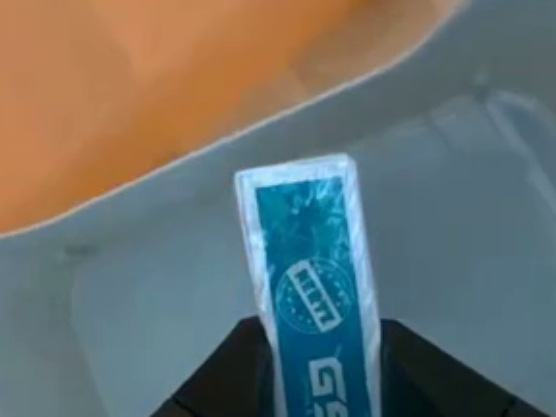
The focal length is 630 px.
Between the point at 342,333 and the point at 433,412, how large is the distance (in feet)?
0.069

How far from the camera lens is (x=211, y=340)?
0.212 m

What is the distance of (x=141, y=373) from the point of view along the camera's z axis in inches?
8.64

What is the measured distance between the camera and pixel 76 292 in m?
0.227

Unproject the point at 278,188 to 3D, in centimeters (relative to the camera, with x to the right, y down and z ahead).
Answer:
(0.0, -0.3, 9.2)

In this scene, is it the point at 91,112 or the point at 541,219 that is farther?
the point at 91,112

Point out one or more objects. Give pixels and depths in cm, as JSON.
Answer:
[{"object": "card box", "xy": [317, 375], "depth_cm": 9.0}]

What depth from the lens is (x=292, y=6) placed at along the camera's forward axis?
8.20 inches

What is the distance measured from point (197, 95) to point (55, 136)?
0.060 meters

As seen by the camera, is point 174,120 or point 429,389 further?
point 174,120

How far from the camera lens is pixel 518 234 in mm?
183

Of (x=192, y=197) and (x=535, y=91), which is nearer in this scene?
(x=535, y=91)

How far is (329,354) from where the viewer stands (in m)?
0.090

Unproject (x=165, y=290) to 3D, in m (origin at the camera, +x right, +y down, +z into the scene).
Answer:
(-0.040, 0.029, 0.217)

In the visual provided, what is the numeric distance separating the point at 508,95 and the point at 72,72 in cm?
15.3

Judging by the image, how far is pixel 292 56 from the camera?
0.208 m

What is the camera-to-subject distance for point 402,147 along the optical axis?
0.630 feet
